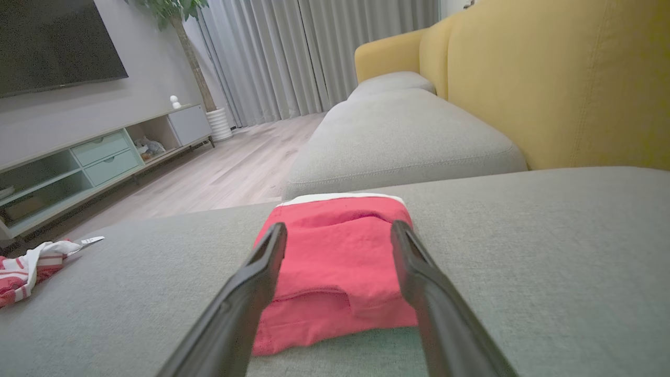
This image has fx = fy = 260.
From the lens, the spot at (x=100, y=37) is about 217 centimeters away.
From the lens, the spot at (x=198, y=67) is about 311 centimeters away.
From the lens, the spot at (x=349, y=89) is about 354 centimeters away.
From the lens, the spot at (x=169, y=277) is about 29 centimeters away.
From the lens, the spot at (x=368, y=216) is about 23 centimeters away.
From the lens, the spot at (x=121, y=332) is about 23 centimeters away.
